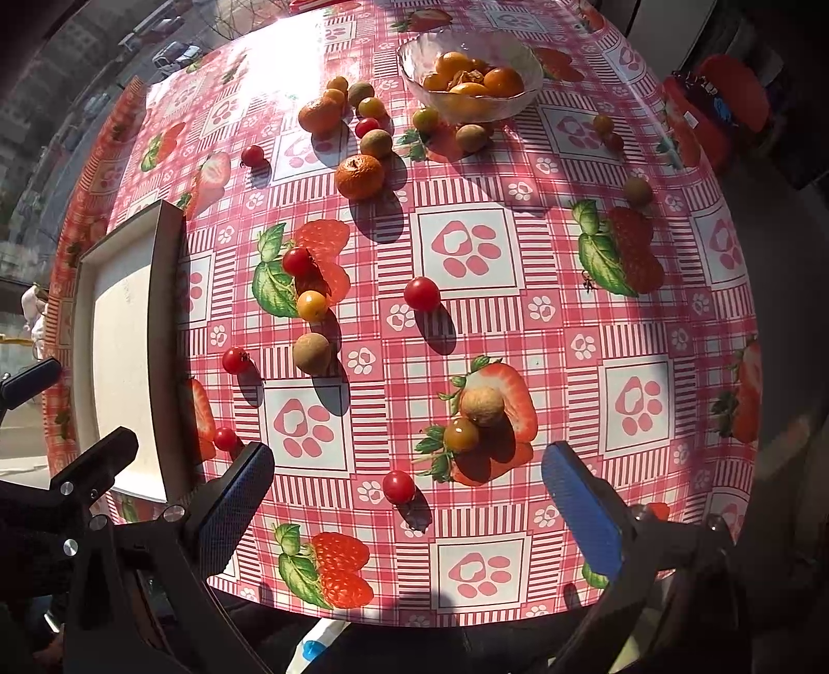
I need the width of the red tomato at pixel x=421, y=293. 0.9 inches
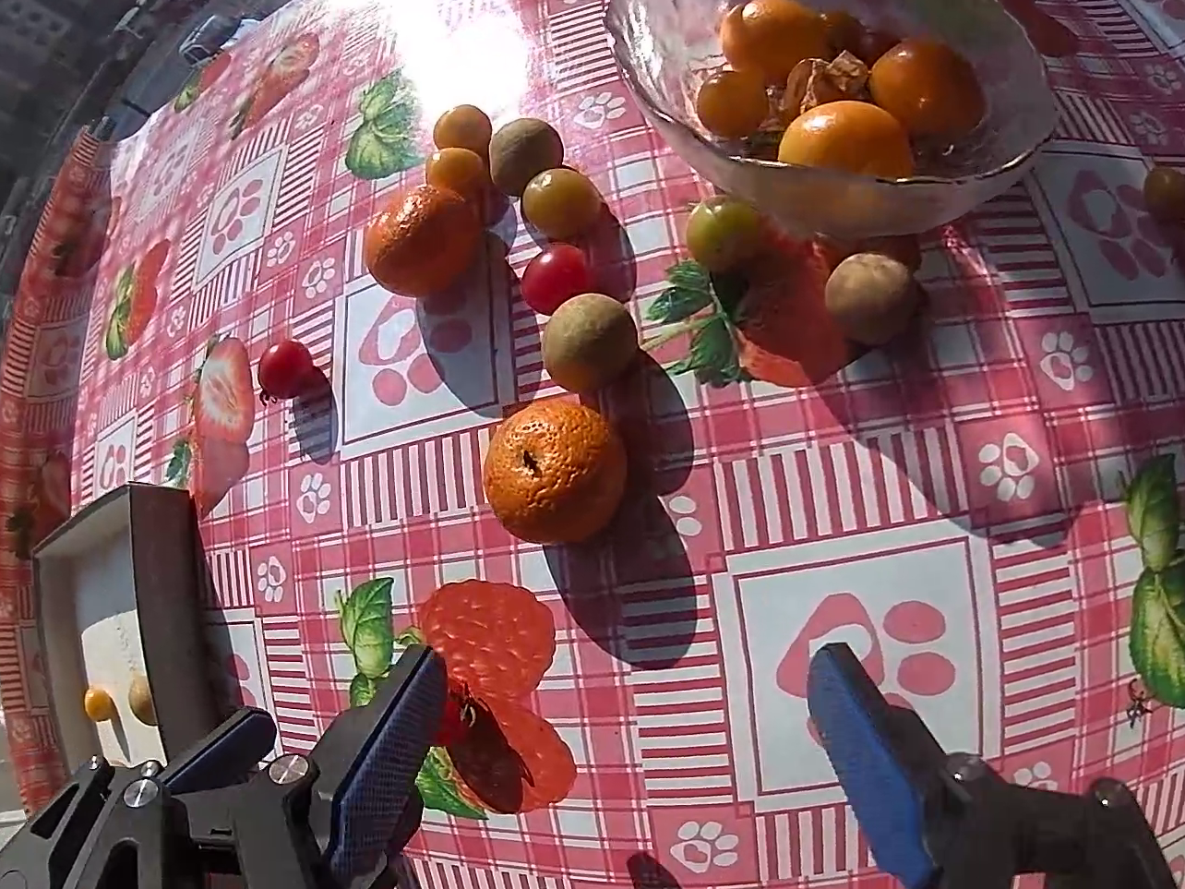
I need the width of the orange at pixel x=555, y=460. 1.4 inches
